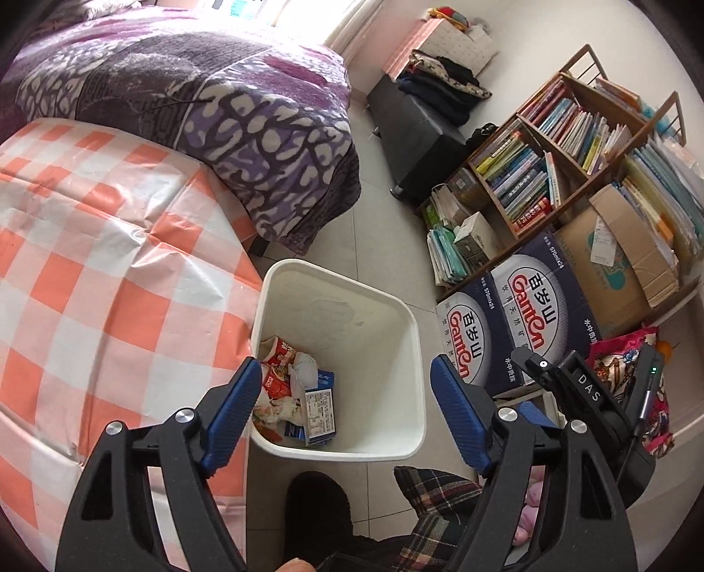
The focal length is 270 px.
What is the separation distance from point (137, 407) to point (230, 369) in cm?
9.2

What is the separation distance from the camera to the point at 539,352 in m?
0.54

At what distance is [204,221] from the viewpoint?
28.8cm

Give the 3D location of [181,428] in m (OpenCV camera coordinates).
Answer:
(-0.048, 0.040, 0.060)

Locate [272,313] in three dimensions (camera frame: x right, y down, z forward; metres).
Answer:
(-0.110, 0.033, 0.389)

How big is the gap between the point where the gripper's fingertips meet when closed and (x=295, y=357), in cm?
35.1

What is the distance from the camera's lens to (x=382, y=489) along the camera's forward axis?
0.47 meters

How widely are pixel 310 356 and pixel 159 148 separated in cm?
43.5

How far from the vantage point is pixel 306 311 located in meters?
0.39

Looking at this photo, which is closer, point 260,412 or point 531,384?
point 260,412

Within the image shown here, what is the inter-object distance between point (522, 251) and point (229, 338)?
0.75 m

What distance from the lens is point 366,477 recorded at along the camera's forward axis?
47.1cm

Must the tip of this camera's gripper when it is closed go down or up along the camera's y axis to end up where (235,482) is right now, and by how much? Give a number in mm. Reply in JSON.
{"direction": "down", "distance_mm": 120}

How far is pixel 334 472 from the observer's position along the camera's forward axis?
0.45 m

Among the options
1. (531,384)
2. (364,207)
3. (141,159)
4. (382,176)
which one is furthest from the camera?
(382,176)

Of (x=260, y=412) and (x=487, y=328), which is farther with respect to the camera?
(x=487, y=328)

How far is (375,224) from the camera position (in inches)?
37.82

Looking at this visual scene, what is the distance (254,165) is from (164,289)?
0.25 m

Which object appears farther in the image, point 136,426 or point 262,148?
point 262,148

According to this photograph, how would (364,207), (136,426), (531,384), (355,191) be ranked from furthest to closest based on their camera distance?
(364,207) → (531,384) → (355,191) → (136,426)

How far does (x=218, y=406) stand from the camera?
7.4 cm

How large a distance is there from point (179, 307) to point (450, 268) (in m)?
0.80

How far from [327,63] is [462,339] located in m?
1.05

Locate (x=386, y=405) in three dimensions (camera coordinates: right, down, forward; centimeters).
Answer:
(5.7, 16.3, 36.1)

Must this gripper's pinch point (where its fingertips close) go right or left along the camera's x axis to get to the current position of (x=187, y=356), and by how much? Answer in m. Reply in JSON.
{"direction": "left", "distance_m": 0.136}

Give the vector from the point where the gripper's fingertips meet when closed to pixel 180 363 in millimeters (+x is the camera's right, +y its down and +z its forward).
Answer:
(-141, 27, 63)

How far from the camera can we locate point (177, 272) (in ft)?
0.76
